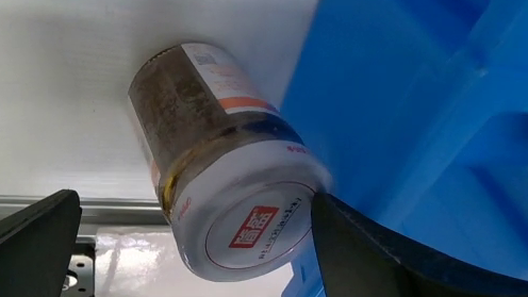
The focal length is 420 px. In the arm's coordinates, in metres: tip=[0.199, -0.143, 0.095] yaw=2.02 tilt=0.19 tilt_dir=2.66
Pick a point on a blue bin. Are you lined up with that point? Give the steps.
Blue bin: pixel (436, 168)
Going straight down, the gripper lands at: (193, 201)
Offset right in the picture ≈ 0.062 m
Offset up in the picture ≈ 0.037 m
Picture right, in the arm's axes = (cos(yaw), sin(yaw)) = (cos(2.02), sin(2.02)) = (-0.434, 0.901)
Picture up, in the arm's axes = (-sin(yaw), cos(yaw)) = (-0.901, -0.434)
Move = offset right * picture right + offset up * picture up = 0.062 * (-0.434, 0.901) + 0.037 * (-0.901, -0.434) = (-0.060, 0.040) m
New position = tip + move = (0.199, -0.143) + (-0.060, 0.040) = (0.139, -0.103) m
Length of the move = sqrt((-0.060)^2 + 0.040^2) = 0.072 m
Lined up (within 0.02 m)? 0.072 >= 0.02, so no
